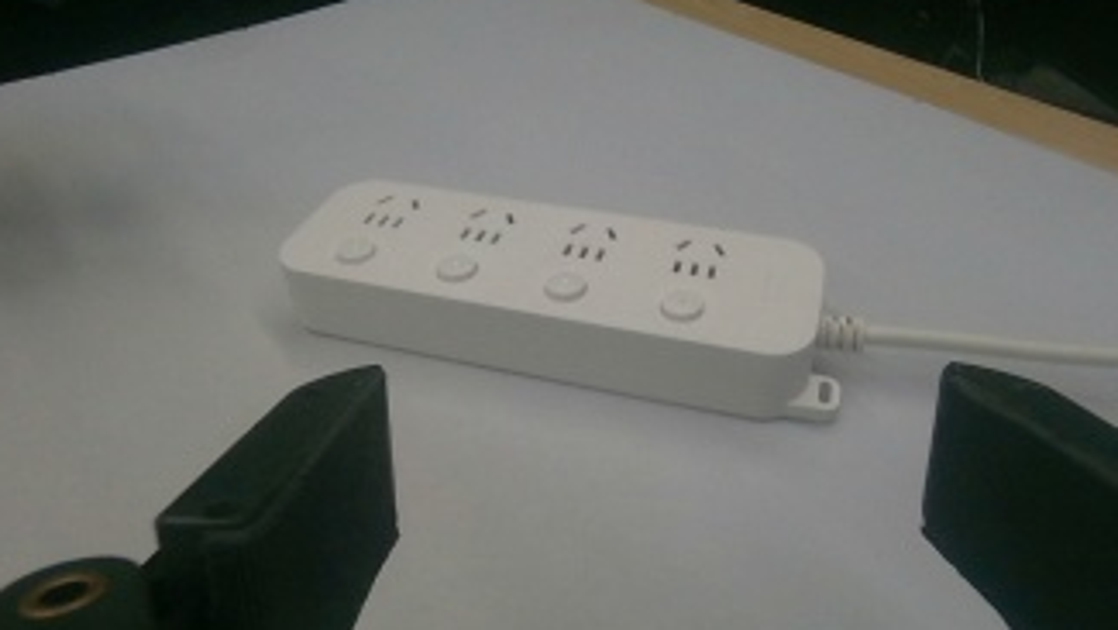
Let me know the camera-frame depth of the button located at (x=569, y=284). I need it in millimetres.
265 mm
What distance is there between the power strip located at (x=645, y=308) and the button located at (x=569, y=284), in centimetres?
2.9 cm
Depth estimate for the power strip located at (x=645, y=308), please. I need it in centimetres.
25.7 cm
